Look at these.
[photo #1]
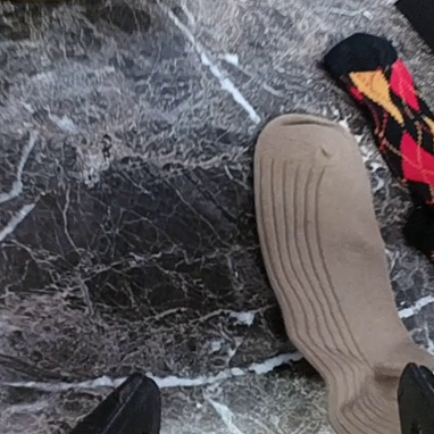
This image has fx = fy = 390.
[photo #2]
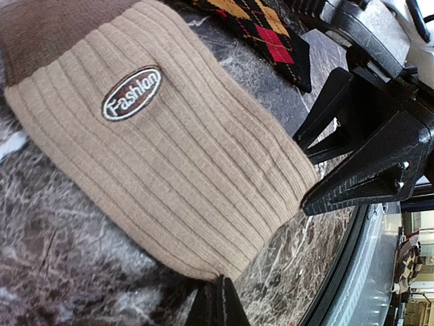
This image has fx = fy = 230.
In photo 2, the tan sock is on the left.
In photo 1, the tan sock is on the right.
